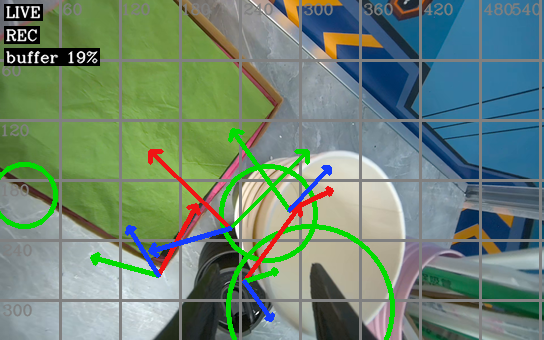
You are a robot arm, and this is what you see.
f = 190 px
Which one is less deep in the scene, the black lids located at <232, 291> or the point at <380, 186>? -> Out of the black lids located at <232, 291> and the point at <380, 186>, closest to the camera is the point at <380, 186>.
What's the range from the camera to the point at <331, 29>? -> In this image, the depth of the point at <331, 29> is roughly 29.6 cm.
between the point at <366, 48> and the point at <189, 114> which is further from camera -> Between the point at <189, 114> and the point at <366, 48>, the one that lies farther from the camera is the point at <366, 48>.
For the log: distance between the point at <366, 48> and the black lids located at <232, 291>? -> The distance separating the point at <366, 48> and the black lids located at <232, 291> is roughly 36.0 cm.
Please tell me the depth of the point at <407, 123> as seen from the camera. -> The distance between the lens and the point at <407, 123> is 38.8 cm.
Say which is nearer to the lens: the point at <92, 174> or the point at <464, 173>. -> Out of the point at <92, 174> and the point at <464, 173>, closest to the camera is the point at <92, 174>.
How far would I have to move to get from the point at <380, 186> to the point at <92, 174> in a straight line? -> The point at <92, 174> lies at a distance from the point at <380, 186> of about 23.7 cm.
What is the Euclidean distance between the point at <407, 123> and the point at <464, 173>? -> The segment joining the point at <407, 123> and the point at <464, 173> has a length of 19.6 cm.
